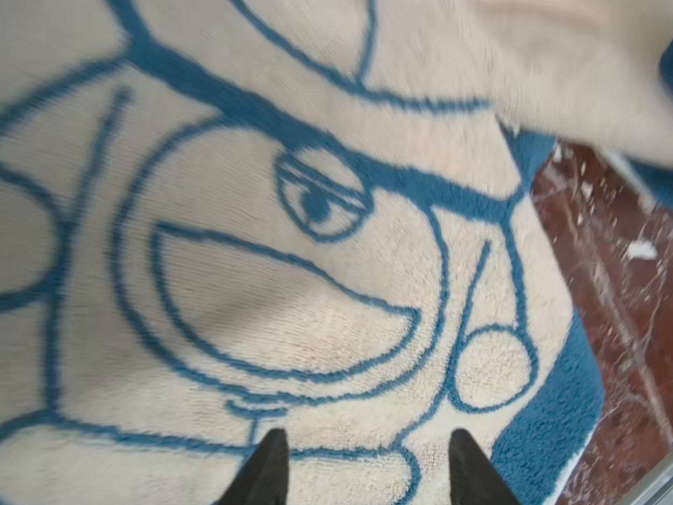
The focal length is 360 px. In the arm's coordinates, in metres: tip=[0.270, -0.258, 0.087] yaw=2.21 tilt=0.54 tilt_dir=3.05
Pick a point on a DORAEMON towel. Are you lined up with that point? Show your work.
DORAEMON towel: pixel (201, 231)
Going straight down, the gripper lands at: (308, 362)
Error right in the picture ≈ -0.039 m
Error up in the picture ≈ 0.053 m
Picture right, in the arm's axes = (cos(yaw), sin(yaw)) = (cos(2.21), sin(2.21)) = (-0.597, 0.803)
Picture up, in the arm's axes = (-sin(yaw), cos(yaw)) = (-0.803, -0.597)
Move = error right × picture right + error up × picture up = -0.039 × (-0.597, 0.803) + 0.053 × (-0.803, -0.597) = (-0.019, -0.063) m
New position = tip + move = (0.270, -0.258) + (-0.019, -0.063) = (0.251, -0.321) m
Distance to move = √((-0.019)² + (-0.063)²) = 0.066 m
Lined up (within 0.02 m)? 0.066 ≥ 0.02, so no
